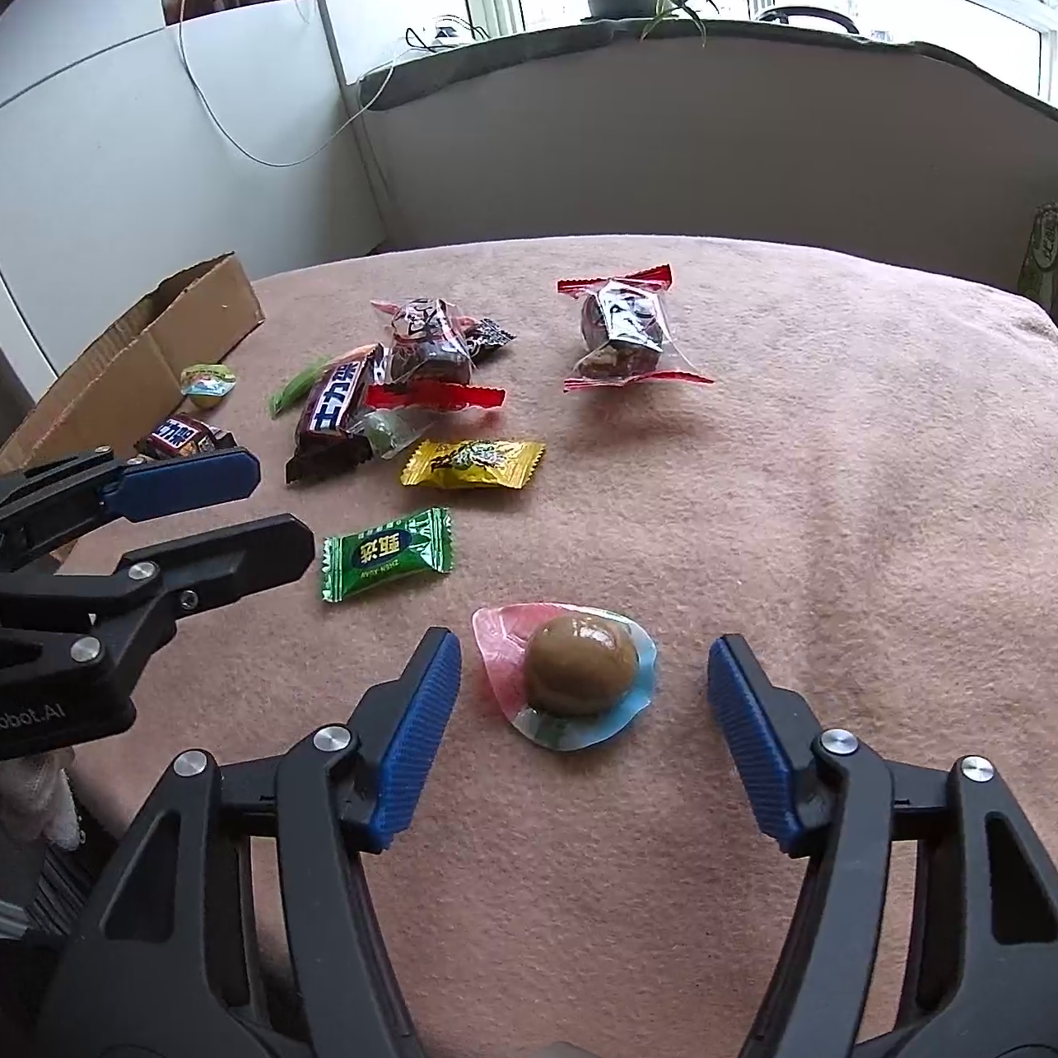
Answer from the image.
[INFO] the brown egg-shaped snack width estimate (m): 0.027
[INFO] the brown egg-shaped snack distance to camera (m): 0.113
